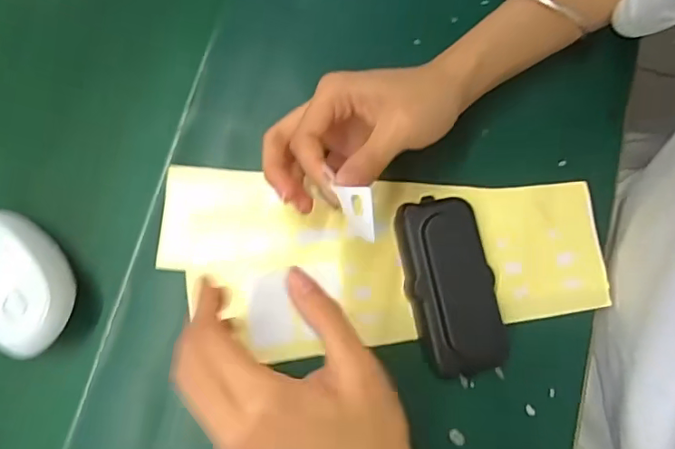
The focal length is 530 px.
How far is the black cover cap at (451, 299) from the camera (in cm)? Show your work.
Opposite edges: (424, 197), (476, 375)
Actual size ≈ 11.5 cm
Apparent size = sqrt((476 - 424)^2 + (375 - 197)^2) = 185 px
Distance from the camera = focal length * actual size / apparent size = 530 * 11.5 / 185 = 32.9 cm
